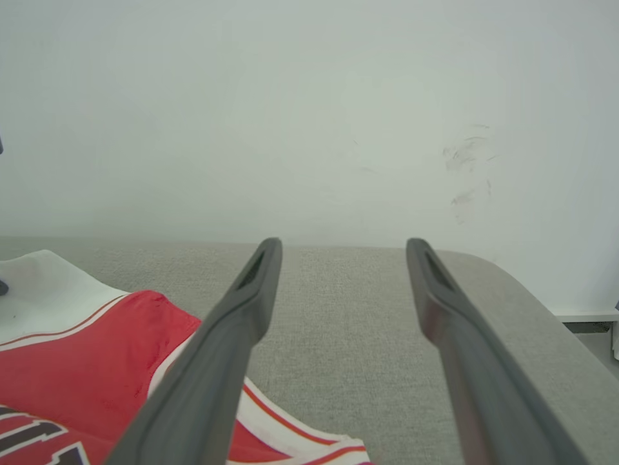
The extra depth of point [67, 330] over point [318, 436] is 4.0 centimeters.
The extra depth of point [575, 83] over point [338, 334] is 22.7 centimeters.
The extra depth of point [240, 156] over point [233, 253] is 15.1 centimeters.
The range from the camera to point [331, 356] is 26.7 centimeters.
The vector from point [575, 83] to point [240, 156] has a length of 63.0 centimeters.
